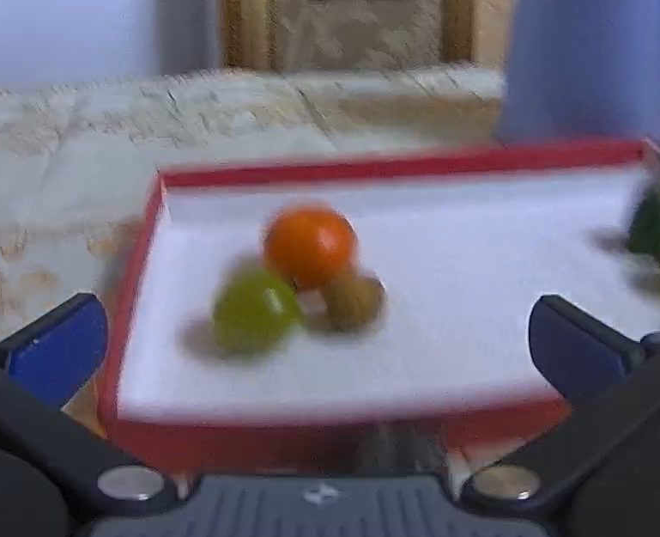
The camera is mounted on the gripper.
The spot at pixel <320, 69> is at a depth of 91.7 centimetres.
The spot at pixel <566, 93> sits 40.9 centimetres from the camera.
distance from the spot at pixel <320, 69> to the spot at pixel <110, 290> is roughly 69.2 centimetres
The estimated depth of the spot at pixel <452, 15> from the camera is 94.7 centimetres.
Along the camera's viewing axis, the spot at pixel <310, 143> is 47.5 centimetres out.
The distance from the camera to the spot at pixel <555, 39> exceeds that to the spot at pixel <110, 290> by 9.6 centimetres.
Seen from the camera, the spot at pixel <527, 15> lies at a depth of 41.8 centimetres.
